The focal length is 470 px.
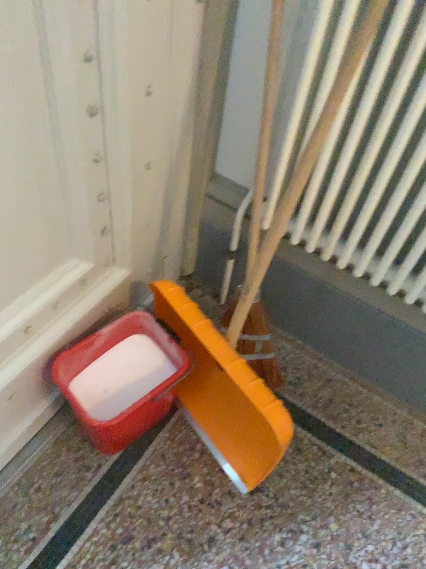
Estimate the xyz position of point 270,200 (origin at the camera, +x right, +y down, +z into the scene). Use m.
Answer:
(0.14, -0.18, 1.10)

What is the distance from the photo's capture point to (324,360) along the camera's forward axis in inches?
61.0

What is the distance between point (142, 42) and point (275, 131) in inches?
14.6

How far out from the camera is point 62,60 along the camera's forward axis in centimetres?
77

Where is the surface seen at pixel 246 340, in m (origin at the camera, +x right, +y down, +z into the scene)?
(0.10, 0.18, 1.37)

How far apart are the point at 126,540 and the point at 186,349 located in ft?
1.61

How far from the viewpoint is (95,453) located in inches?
50.0

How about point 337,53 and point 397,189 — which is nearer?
point 337,53

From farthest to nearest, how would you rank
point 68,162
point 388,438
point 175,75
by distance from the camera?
point 388,438 > point 175,75 > point 68,162

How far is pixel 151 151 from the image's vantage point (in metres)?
1.15

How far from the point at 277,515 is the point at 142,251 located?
2.60 feet

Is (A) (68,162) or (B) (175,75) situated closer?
(A) (68,162)

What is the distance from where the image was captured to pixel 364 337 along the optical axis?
56.2 inches

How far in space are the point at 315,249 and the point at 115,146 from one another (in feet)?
2.04

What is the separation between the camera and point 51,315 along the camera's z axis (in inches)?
44.1

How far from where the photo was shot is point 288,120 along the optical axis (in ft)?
3.55

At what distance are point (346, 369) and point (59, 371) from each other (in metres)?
0.89

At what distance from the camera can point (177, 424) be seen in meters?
1.36

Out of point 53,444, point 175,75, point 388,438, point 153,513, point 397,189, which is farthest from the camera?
point 388,438

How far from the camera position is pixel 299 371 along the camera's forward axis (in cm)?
151

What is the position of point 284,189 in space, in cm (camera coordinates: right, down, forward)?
(17, -21, 108)

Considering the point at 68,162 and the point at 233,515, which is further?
the point at 233,515

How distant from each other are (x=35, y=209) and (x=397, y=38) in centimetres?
75
